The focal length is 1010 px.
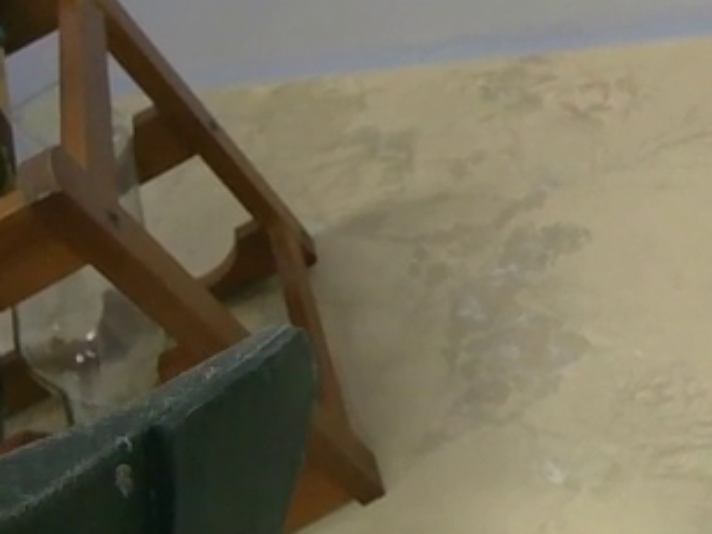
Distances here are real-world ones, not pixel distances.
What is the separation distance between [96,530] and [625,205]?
1.858ft

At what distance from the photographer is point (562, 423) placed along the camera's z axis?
55.1 centimetres

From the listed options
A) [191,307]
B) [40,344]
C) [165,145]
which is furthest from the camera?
[165,145]

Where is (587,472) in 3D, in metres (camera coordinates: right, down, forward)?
(0.122, 0.109, 0.526)

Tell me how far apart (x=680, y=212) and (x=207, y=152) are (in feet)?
0.956

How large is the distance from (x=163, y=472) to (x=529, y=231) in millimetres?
561

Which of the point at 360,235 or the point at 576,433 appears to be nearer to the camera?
the point at 576,433

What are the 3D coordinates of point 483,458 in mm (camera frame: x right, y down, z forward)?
(72, 107, 565)

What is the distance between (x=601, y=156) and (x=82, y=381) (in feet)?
1.138

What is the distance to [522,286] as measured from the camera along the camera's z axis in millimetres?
626

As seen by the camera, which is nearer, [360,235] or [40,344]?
[40,344]

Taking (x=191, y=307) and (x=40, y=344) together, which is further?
(x=40, y=344)

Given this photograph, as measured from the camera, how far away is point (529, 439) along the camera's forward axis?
0.556 metres

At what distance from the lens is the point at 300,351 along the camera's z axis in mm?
154

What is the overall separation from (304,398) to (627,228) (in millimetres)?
492

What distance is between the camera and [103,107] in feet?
1.654

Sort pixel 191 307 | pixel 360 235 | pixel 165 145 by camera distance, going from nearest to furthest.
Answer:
pixel 191 307
pixel 165 145
pixel 360 235

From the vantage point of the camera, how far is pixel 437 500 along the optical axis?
56.3cm

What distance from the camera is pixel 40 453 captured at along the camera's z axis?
108mm

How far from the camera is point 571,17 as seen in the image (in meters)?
0.739

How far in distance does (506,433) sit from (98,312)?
0.717ft

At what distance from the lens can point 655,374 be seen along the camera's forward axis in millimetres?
540

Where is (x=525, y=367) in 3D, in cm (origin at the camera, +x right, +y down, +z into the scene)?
(9.9, 5.9, 58.9)
